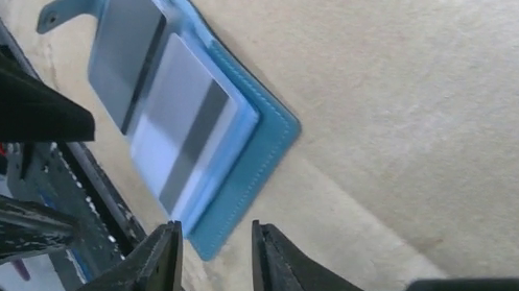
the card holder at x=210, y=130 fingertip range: 0.071 m
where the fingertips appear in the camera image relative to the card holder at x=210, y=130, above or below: below
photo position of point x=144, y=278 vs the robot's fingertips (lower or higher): lower
